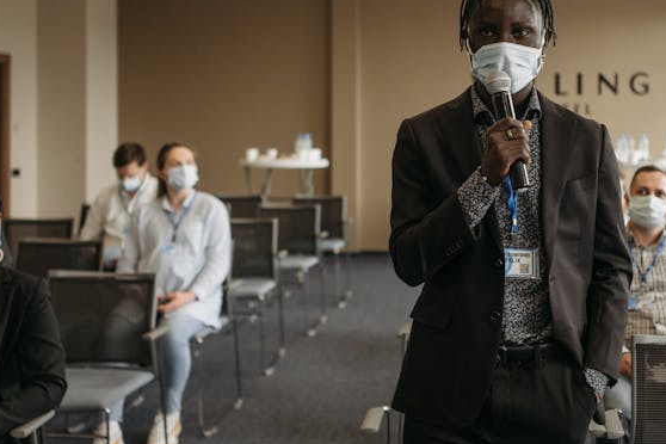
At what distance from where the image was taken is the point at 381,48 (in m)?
11.5

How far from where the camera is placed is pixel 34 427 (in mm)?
2572

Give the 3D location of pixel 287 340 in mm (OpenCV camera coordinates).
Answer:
(-338, 874, 6645)

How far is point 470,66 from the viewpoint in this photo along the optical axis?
1562 millimetres

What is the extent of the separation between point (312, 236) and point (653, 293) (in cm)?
377

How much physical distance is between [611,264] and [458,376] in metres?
0.34

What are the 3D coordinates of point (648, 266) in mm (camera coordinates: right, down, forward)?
(1255, 178, 3574)

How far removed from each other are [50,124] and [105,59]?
1.24 metres

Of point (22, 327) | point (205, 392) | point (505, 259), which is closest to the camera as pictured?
point (505, 259)

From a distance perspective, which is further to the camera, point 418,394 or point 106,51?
point 106,51

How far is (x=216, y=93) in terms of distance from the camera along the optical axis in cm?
1179

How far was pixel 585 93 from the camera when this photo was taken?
1127cm

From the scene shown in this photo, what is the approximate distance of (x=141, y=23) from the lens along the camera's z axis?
1180 cm

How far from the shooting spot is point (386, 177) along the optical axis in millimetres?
11784

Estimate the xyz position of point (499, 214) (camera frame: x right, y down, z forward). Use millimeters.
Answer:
(290, -14, 1562)

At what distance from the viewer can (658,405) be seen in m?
2.59

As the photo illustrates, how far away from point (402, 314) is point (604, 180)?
6.14 m

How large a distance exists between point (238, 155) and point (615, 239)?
10384 mm

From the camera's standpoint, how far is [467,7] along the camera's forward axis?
163 cm

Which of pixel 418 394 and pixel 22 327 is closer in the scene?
pixel 418 394

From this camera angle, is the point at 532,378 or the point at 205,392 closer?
the point at 532,378

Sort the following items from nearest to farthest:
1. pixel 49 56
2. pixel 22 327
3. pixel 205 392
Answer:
pixel 22 327 → pixel 205 392 → pixel 49 56

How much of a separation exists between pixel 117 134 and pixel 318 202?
4.69 meters
